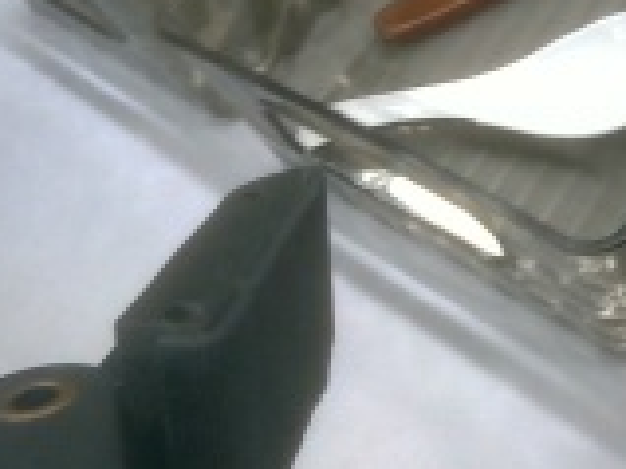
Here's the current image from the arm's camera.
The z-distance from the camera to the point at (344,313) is 274mm.
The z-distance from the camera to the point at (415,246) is 272mm.
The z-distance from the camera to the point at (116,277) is 318mm.
